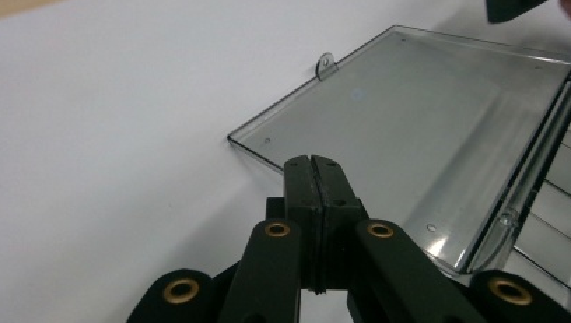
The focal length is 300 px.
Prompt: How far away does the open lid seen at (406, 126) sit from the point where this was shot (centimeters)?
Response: 20

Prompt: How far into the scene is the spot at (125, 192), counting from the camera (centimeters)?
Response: 15

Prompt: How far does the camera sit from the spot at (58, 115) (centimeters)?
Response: 17

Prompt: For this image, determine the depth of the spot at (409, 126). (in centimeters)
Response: 20

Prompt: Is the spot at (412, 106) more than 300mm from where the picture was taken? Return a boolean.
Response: False

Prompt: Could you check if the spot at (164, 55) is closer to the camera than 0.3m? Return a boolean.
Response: True

